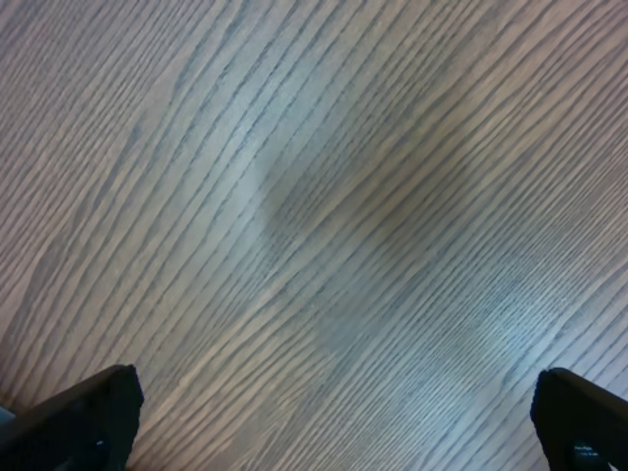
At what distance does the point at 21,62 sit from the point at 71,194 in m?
0.08

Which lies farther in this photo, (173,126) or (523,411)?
(523,411)

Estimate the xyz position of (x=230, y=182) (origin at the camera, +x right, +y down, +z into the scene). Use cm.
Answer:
(-5.1, -3.3, 26.4)

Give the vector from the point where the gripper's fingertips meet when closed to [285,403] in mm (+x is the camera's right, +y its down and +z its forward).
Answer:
(-24, 81, 198)

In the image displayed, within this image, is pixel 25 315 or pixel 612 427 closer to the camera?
pixel 612 427

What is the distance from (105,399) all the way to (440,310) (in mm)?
228

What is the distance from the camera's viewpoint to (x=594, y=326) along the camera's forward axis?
10.72 inches

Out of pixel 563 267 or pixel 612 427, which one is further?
pixel 563 267

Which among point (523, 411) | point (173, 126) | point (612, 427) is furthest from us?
point (523, 411)

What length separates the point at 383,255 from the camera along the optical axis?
269mm

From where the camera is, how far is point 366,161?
0.844 ft

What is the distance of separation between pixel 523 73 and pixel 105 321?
12.02 inches

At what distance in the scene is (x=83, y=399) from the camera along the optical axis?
77 millimetres

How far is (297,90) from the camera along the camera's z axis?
0.25 meters

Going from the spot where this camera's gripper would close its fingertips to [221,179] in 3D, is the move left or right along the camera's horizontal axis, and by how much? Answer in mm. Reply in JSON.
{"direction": "left", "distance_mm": 61}

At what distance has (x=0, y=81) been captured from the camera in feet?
0.84

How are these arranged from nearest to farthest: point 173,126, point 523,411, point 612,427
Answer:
point 612,427 → point 173,126 → point 523,411

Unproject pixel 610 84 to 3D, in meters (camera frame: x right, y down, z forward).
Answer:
(0.177, -0.090, 0.242)

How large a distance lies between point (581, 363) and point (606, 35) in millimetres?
208

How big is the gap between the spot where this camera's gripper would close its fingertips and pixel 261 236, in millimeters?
182

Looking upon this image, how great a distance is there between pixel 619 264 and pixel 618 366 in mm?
73

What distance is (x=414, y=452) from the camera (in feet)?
0.97

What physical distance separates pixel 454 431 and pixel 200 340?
0.19 meters

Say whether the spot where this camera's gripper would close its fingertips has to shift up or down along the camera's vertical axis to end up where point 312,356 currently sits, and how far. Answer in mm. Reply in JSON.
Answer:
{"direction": "down", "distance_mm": 46}

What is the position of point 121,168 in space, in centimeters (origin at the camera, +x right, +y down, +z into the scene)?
(-11.7, -4.1, 26.5)

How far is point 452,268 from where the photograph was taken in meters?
0.27

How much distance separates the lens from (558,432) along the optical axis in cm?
8.3
